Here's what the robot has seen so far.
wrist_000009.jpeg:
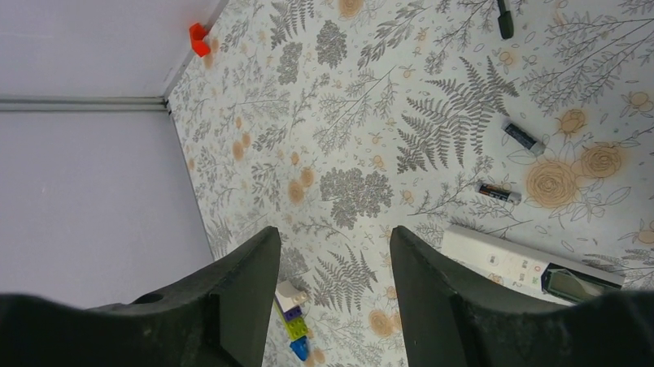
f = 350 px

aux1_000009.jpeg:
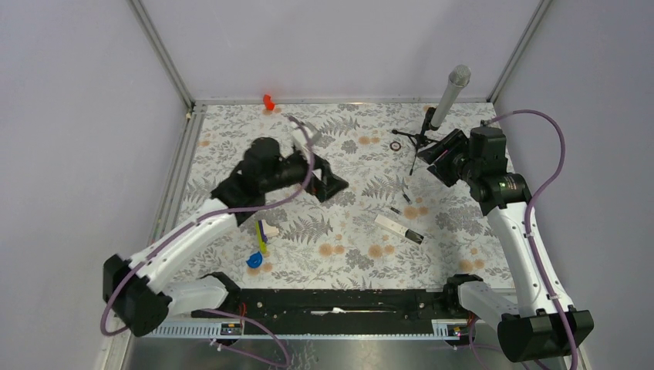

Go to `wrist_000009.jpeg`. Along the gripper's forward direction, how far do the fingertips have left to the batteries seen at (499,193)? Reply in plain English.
The forward distance from the fingertips along the gripper's pointing direction to the batteries seen at (499,193) is 5 in.
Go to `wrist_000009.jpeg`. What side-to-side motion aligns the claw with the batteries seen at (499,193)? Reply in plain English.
The left/right displacement of the batteries seen at (499,193) relative to the tool tip is 6 in to the right.
